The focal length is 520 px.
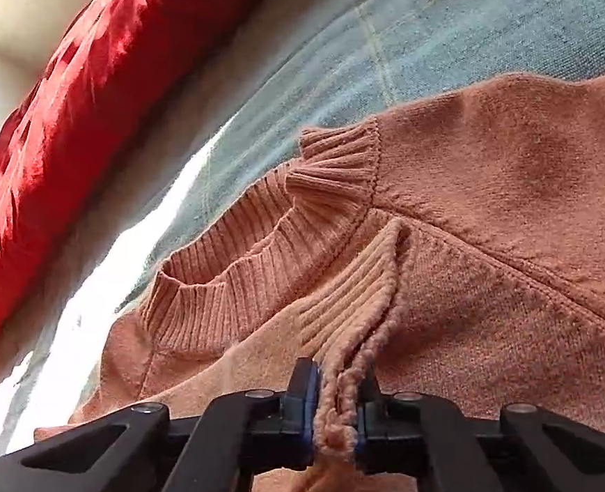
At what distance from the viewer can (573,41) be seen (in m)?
0.183

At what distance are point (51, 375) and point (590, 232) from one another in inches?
21.45

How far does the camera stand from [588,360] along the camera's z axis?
12.7cm

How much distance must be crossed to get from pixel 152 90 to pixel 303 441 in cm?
46.6

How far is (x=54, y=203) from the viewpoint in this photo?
1.907 ft

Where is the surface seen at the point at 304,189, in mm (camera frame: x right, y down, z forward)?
(1, -25, 235)

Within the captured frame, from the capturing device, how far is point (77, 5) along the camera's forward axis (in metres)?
2.002

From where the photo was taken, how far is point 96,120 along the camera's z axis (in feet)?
1.664

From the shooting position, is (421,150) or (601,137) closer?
(601,137)

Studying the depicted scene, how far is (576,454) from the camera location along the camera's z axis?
0.071 m

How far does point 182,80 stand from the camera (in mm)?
512

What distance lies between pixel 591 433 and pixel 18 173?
70.2 centimetres

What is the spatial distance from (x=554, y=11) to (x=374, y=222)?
0.128m

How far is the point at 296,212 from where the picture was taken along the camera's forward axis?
250 millimetres

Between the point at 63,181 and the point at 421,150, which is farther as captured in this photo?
the point at 63,181

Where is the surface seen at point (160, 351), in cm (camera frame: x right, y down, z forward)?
(-8.9, 6.5, 31.0)

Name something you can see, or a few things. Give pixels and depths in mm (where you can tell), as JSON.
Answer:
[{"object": "collar", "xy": [241, 254]}, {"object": "sweater", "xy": [596, 206], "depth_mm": 150}, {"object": "red quilt", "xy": [130, 51], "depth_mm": 457}]

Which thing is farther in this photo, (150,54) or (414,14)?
(150,54)
